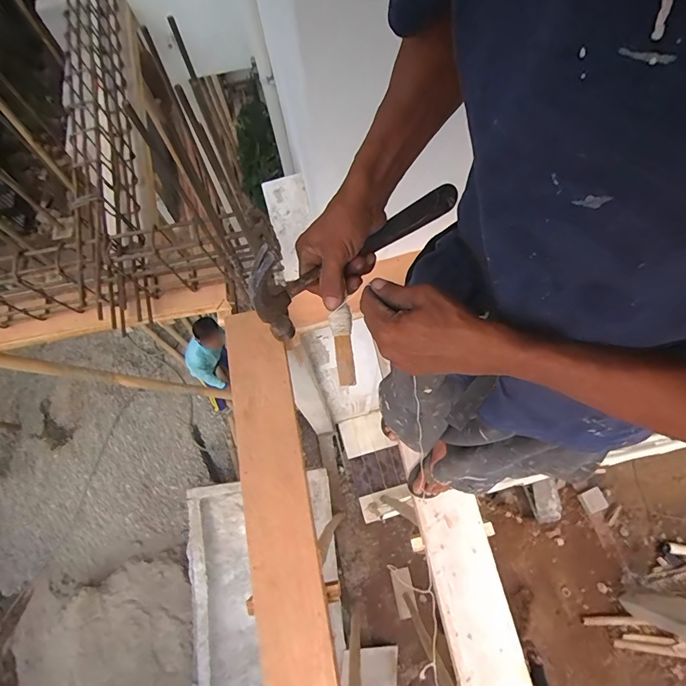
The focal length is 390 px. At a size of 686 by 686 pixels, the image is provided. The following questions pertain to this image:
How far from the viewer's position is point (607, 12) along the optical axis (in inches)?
6.22

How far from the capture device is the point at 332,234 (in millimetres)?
378

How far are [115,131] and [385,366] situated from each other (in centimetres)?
147.1

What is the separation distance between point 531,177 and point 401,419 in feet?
2.073

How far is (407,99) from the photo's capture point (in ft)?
1.186

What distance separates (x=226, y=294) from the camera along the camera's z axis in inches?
53.20

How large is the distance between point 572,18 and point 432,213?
26.1cm

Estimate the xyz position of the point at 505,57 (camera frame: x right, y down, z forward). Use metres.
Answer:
(0.084, -0.147, 0.201)

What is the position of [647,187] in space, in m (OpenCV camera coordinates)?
(0.145, -0.074, 0.186)

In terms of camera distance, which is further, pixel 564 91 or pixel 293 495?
pixel 293 495

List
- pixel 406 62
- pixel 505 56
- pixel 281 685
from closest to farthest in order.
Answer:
pixel 505 56, pixel 406 62, pixel 281 685

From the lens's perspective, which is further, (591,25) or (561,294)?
(561,294)

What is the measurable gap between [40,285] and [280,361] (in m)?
0.824

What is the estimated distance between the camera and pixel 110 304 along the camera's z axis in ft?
4.241

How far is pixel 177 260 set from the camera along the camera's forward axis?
129.6 cm

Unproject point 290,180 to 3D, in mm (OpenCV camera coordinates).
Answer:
(-225, -692, 1673)

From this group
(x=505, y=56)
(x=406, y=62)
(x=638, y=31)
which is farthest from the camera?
(x=406, y=62)

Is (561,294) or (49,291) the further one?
(49,291)

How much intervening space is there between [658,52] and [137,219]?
1.645 meters

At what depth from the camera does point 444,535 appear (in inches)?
45.61

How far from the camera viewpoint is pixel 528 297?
0.316 meters

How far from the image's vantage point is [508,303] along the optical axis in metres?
0.348

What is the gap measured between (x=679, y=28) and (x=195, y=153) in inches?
41.16
